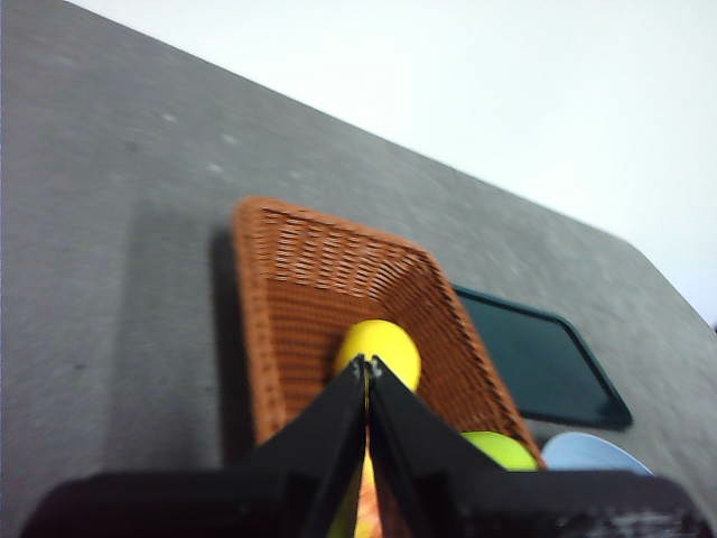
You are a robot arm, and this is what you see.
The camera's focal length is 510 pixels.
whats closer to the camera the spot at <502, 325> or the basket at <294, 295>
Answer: The basket at <294, 295>.
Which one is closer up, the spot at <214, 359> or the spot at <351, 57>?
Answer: The spot at <214, 359>.
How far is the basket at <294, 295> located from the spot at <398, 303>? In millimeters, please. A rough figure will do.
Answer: Approximately 99 millimetres.
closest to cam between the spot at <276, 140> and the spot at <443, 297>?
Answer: The spot at <443, 297>.
